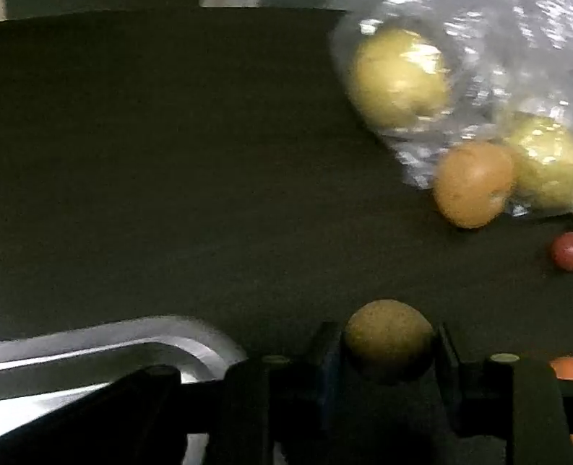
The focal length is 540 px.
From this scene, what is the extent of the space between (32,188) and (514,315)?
266 millimetres

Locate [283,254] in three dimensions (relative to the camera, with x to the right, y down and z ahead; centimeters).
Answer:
(-0.2, 1.1, 26.6)

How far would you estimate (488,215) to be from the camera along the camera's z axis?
0.279 meters

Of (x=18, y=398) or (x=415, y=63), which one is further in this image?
(x=415, y=63)

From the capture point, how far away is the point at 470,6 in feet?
0.825

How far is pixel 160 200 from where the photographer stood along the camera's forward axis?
0.265 meters

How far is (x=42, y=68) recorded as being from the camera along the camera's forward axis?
28.7 centimetres

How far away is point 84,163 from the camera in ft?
0.868

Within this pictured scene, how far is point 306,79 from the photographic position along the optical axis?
0.328 metres

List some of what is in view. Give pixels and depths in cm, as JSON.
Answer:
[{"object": "brownish round fruit", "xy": [389, 341], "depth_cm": 15.0}]

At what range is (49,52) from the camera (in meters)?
0.293

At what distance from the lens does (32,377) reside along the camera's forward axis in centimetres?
20.2

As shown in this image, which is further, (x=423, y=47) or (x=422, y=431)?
(x=423, y=47)

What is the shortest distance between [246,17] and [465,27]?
156mm

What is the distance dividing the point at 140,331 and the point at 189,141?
11.3 cm

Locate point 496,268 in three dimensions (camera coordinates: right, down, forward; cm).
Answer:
(11.9, 2.1, 29.0)

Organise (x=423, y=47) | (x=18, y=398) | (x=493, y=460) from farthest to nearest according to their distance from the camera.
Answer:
1. (x=423, y=47)
2. (x=493, y=460)
3. (x=18, y=398)

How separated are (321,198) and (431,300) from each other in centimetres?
8.0
